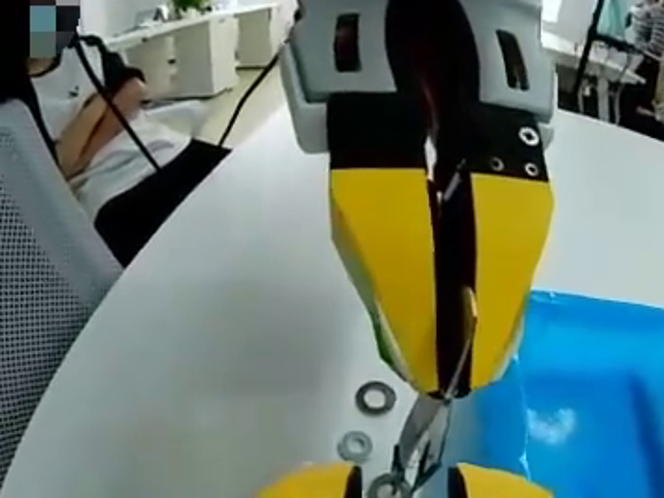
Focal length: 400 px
1. Report the point-to-point distance between the surface at column 140, row 407 and the surface at column 545, row 73.
a) 110 mm
b) 224 mm
c) 27 mm
d) 54 mm
b
2. What is the distance between the camera and the surface at column 265, row 254?
a) 734 mm
b) 1207 mm
c) 446 mm
d) 271 mm
d
3. Is the camera closer to the surface at column 168, row 258 than to the surface at column 109, row 418?
a) No
b) Yes
a
4. Where along the depth axis is the surface at column 554, row 321, counting from the camera?
a) 390 mm
b) 163 mm
c) 252 mm
d) 106 mm
b
5. Say the depth of the surface at column 146, row 55.
a) 2854 mm
b) 1713 mm
a
